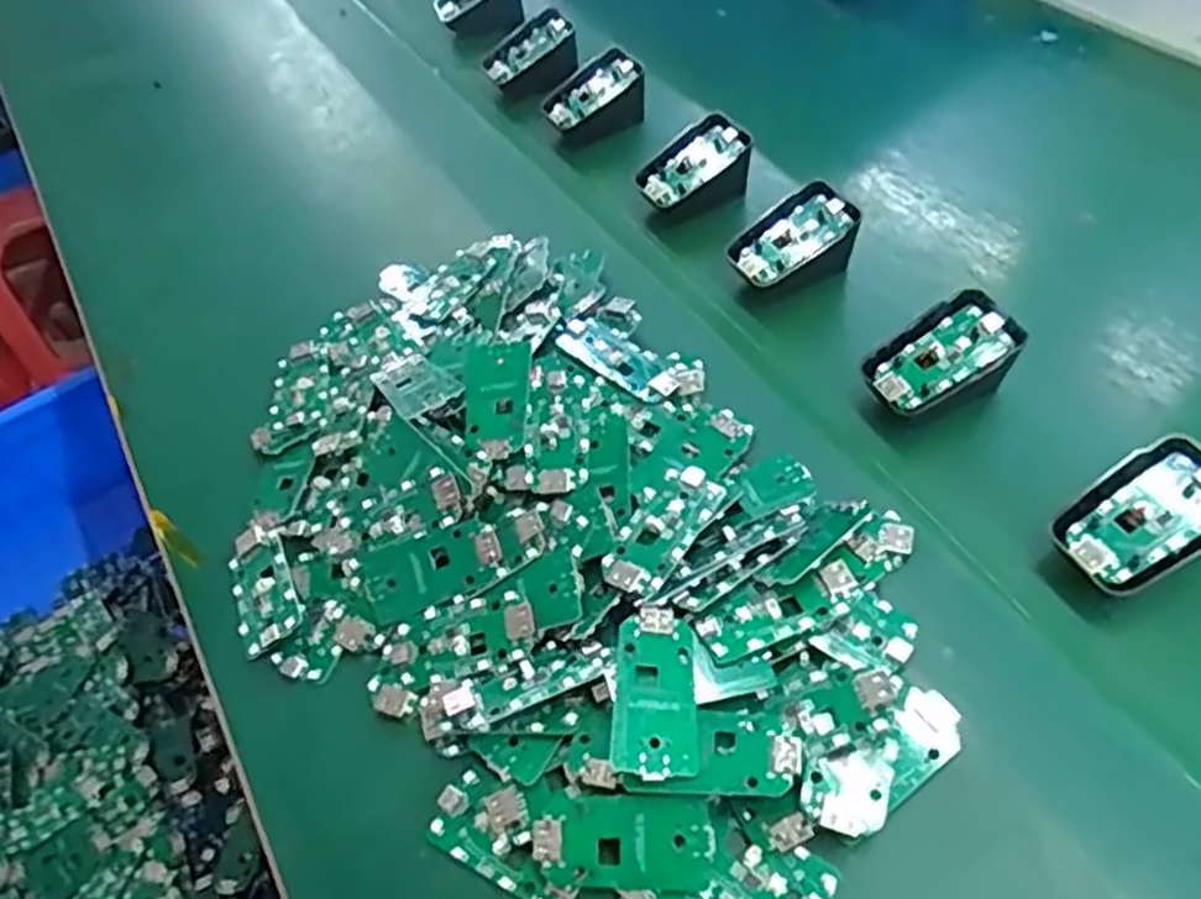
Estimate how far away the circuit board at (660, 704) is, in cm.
33.3
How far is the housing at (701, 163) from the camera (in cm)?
54.4
